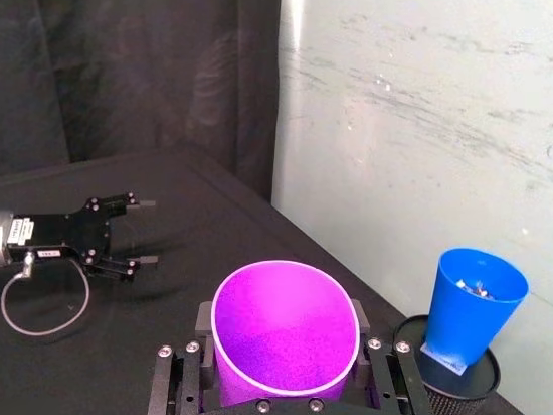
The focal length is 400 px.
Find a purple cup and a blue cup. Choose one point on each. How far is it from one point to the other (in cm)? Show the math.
Purple cup: at (284, 319), depth ≈ 16.7 cm
Blue cup: at (469, 314), depth ≈ 29.2 cm
Difference in the image plane ≈ 15.3 cm
Depth difference = 29.2 - 16.7 = 12.5 cm
Straight-line distance = sqrt(difference in the image plane^2 + depth difference^2) = sqrt(15.3^2 + 12.5^2) = 19.8 cm
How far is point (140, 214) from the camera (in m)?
0.668
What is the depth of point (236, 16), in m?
0.846
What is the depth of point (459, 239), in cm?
70.1
